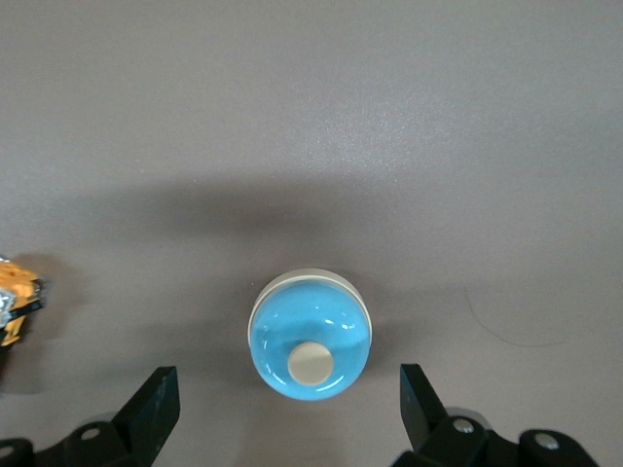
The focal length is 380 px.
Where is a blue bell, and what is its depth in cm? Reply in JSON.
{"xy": [312, 335], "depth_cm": 17.0}
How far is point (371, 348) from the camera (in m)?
0.208
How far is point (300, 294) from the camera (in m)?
0.178
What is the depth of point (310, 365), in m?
0.167
